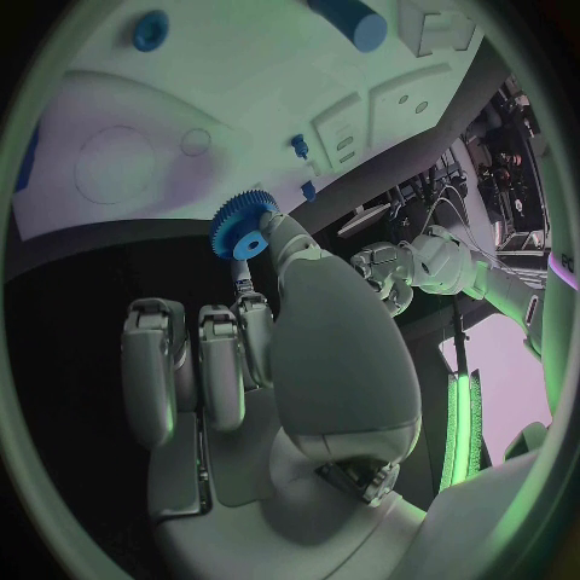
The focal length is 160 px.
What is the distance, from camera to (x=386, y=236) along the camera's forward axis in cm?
198.2

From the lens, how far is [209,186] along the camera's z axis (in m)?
0.15

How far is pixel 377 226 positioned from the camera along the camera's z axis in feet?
6.60

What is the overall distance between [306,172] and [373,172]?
0.732 feet

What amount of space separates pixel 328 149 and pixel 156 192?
0.19 metres

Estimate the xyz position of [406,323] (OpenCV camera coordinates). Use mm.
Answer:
(1934, 433, 2160)

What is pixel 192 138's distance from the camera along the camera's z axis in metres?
0.09

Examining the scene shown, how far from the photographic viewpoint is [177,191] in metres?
0.13

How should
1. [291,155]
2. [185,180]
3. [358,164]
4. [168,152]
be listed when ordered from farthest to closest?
[358,164]
[291,155]
[185,180]
[168,152]

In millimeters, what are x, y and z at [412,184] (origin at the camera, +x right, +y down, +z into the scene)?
(606, -400, 574)

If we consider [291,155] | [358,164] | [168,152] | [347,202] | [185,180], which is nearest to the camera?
[168,152]

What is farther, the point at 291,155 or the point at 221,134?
the point at 291,155

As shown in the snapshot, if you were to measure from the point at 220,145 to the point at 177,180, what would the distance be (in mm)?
47

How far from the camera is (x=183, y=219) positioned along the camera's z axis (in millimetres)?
178

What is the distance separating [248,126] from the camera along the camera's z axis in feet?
0.35

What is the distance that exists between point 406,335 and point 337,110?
2.73 meters

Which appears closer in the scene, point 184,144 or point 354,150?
point 184,144

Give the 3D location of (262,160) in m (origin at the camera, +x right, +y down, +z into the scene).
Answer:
(-0.024, -0.112, 0.155)

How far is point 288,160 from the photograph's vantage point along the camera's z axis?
0.569 ft

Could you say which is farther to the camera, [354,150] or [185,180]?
[354,150]

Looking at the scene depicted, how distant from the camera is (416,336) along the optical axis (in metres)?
1.90

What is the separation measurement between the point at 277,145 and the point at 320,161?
3.47 inches
